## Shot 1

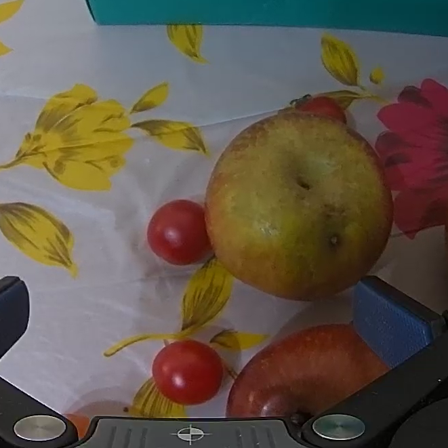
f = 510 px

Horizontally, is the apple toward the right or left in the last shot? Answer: Right.
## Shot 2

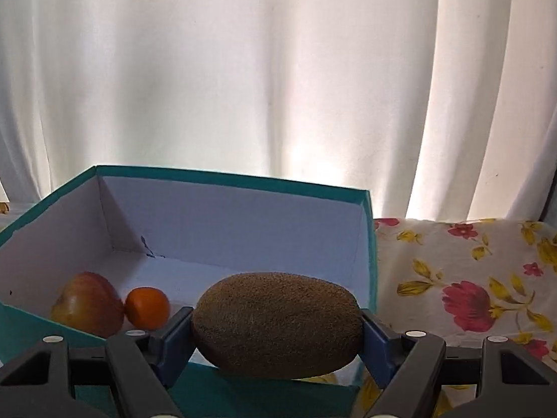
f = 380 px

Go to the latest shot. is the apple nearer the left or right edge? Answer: Left.
